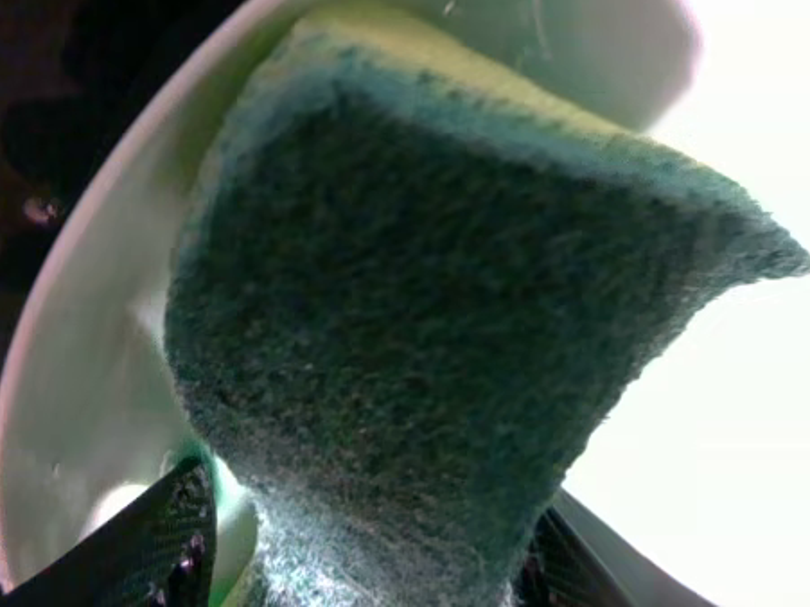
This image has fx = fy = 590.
camera to the sponge at 338,349 distance pls
Answer in inches. A rough figure will do. Answer in JSON.
Answer: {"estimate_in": 3}
